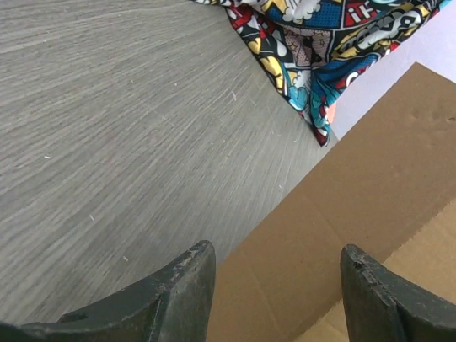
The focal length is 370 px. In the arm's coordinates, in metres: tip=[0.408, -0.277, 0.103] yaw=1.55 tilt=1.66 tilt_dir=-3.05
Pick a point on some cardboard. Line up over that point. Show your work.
Cardboard: at (437, 189)
Spot straight below the gripper: (142, 317)
Error right in the picture ≈ 0.021 m
Error up in the picture ≈ 0.009 m
Picture right, in the arm's axes = (cos(yaw), sin(yaw)) = (cos(1.55), sin(1.55)) = (0.021, 1.000)
Picture up, in the arm's axes = (-sin(yaw), cos(yaw)) = (-1.000, 0.021)
Move = error right × picture right + error up × picture up = 0.021 × (0.021, 1.000) + 0.009 × (-1.000, 0.021) = (-0.009, 0.021) m
New position = tip + move = (0.408, -0.277) + (-0.009, 0.021) = (0.399, -0.256) m
Distance to move = √((-0.009)² + 0.021²) = 0.023 m
Lined up to begin with (within 0.02 m)? 0.023 ≥ 0.02, so no
